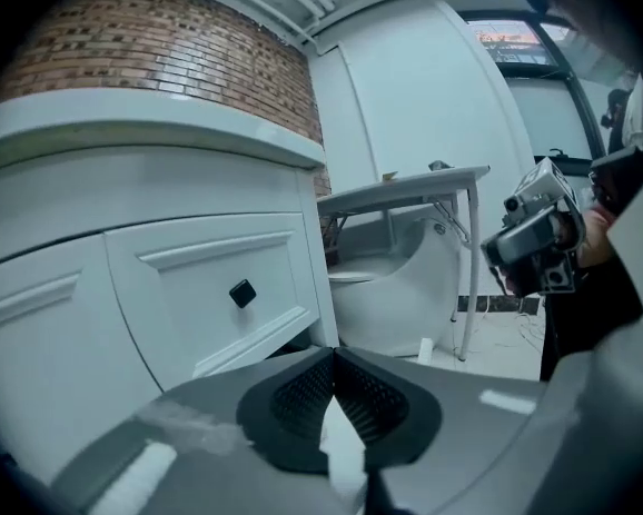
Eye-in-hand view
1. Give me the depth of the spot at (319, 180). A rough figure will do.
Approx. 48 inches.
2. I'd like to know which is nearer the camera: the spot at (327, 154) or the spot at (274, 189).
The spot at (274, 189).
3. Which is further into the scene, the spot at (307, 337) or the spot at (358, 237)?
The spot at (358, 237).
4. What's the as-the-crow-flies distance from the spot at (195, 152) to the spot at (307, 337)? A rough figure will do.
Approx. 16 inches.
5. The spot at (296, 332) — depth? A rough figure will do.
Approx. 11 inches.
